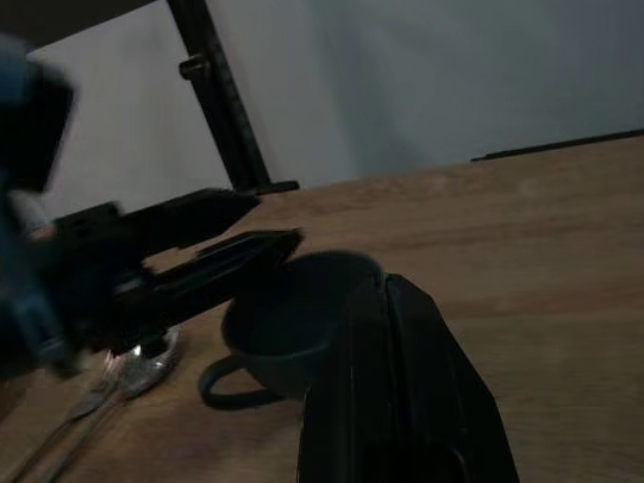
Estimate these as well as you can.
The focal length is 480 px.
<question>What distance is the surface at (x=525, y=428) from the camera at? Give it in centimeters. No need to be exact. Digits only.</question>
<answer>22</answer>
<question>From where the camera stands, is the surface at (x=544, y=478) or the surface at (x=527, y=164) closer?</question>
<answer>surface at (x=544, y=478)</answer>
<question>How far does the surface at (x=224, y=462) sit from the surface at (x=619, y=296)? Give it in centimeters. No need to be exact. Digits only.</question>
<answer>24</answer>
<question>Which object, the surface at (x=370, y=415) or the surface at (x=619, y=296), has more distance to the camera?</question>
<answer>surface at (x=619, y=296)</answer>
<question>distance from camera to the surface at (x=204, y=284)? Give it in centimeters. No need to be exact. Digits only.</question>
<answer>24</answer>
